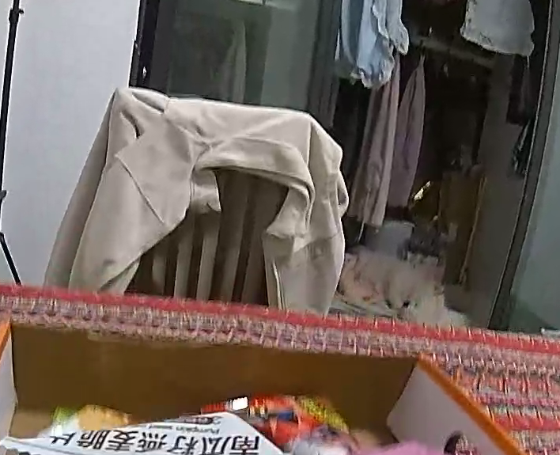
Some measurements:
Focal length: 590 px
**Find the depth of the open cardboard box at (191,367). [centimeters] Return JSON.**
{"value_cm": 41.1}

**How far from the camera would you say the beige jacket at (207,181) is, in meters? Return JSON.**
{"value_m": 1.188}

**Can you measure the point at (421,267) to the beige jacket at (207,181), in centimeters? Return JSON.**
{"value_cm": 289.7}

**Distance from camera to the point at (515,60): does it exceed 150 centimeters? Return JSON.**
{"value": true}

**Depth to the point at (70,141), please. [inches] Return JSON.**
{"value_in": 68.7}

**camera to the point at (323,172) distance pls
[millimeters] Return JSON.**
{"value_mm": 1229}

